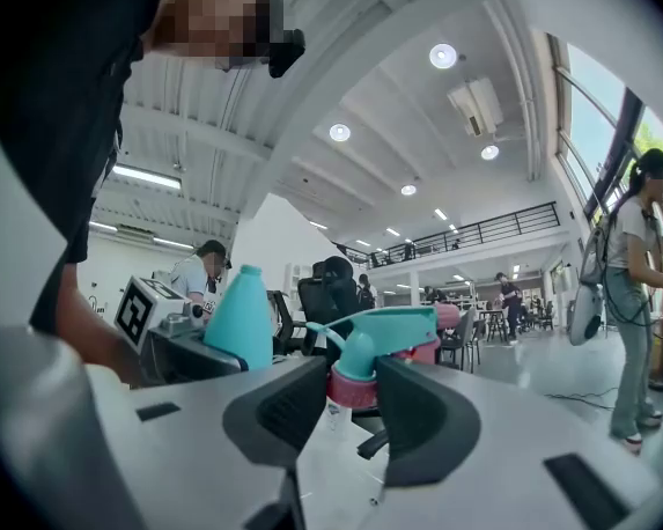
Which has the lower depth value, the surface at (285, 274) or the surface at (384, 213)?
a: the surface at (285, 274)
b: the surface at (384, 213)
a
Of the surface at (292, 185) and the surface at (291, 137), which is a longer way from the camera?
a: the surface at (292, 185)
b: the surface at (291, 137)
a
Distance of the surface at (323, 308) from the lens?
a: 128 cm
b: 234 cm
a
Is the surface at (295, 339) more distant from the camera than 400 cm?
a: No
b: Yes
a
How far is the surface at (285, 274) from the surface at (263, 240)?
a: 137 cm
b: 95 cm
b
